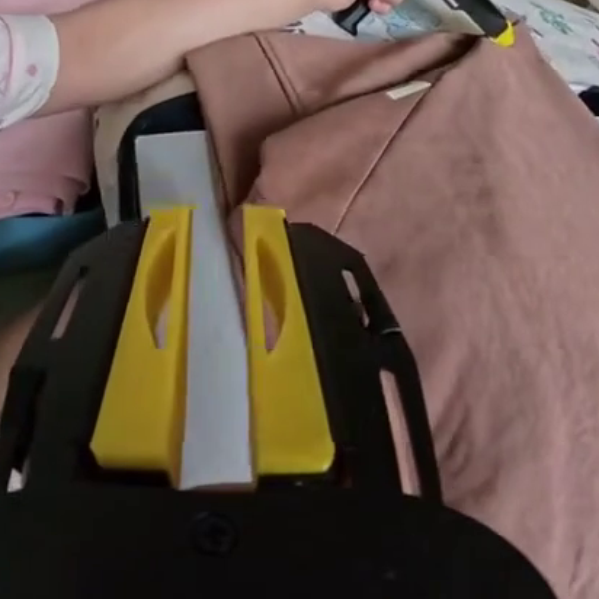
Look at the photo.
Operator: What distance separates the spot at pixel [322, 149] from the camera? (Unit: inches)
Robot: 11.3 in.
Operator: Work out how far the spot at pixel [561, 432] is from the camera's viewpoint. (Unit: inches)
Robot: 10.7 in.
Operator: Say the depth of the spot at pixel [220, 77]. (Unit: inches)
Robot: 12.5 in.
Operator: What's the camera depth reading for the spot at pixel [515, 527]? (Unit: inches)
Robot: 9.3 in.
